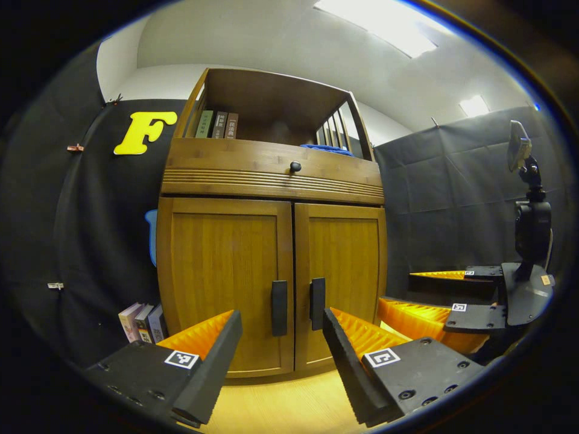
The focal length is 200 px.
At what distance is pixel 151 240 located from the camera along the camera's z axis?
2.111 feet

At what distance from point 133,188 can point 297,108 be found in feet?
2.761

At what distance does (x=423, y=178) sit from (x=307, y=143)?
0.866 meters

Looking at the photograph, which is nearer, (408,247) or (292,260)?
(292,260)

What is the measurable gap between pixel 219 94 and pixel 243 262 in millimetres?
760

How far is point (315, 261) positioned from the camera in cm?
43.1

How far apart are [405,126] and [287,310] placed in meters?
2.904

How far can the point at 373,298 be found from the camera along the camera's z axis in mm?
482

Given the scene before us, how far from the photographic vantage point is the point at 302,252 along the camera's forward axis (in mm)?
422

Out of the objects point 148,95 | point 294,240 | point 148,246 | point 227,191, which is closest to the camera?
point 227,191

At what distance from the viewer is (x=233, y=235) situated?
377 mm

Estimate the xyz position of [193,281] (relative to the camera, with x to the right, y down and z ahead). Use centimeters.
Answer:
(-18.9, 14.6, 33.1)

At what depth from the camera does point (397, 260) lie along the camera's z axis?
1211 millimetres

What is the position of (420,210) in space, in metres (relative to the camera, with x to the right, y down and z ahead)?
(0.902, -0.057, 1.114)

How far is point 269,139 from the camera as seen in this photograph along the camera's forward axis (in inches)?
34.12

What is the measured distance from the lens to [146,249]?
2.057 feet

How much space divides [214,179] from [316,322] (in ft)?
1.391

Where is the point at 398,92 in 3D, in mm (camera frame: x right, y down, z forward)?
(1262, -1598, 1487)

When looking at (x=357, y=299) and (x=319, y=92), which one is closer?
(x=357, y=299)

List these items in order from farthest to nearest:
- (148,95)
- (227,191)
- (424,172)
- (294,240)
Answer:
(424,172) > (148,95) > (294,240) > (227,191)

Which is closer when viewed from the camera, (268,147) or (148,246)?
(268,147)

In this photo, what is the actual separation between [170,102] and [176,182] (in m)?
0.889

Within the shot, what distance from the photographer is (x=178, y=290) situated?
0.312 m
